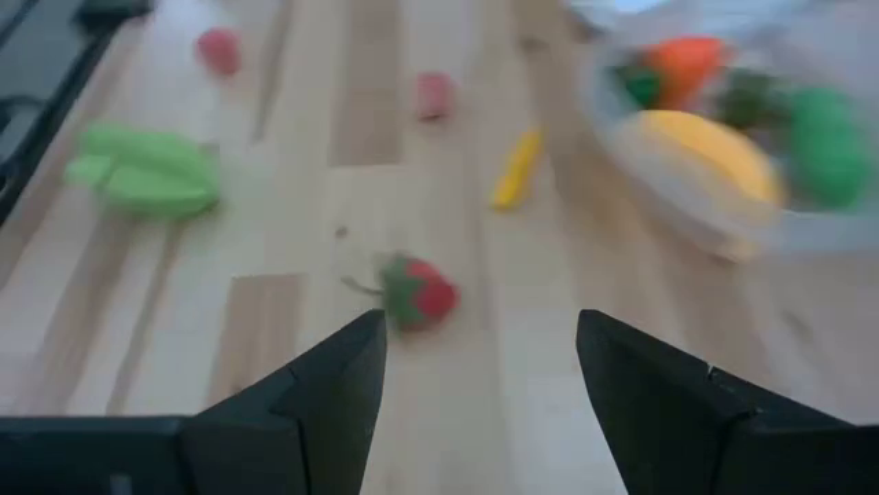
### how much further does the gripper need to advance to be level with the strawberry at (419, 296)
Something like 8.0 cm.

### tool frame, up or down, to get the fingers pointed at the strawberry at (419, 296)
Move down.

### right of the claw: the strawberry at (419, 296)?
no

